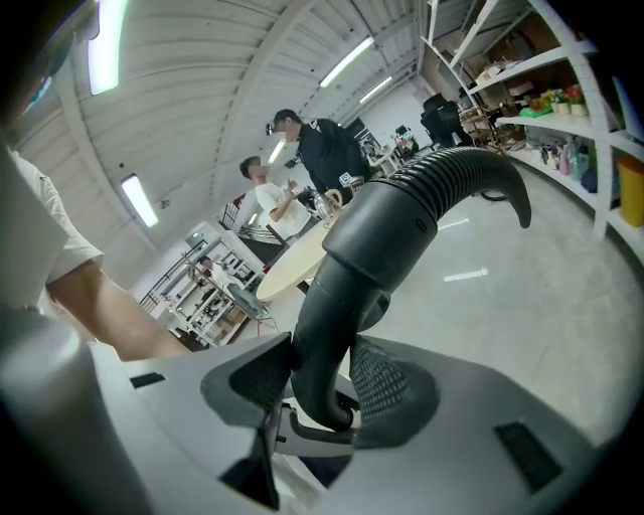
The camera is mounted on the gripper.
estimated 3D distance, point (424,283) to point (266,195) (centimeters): 149
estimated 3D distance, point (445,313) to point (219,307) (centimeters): 370
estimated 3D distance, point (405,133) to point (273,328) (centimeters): 535
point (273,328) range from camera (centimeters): 203
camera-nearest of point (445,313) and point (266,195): point (445,313)
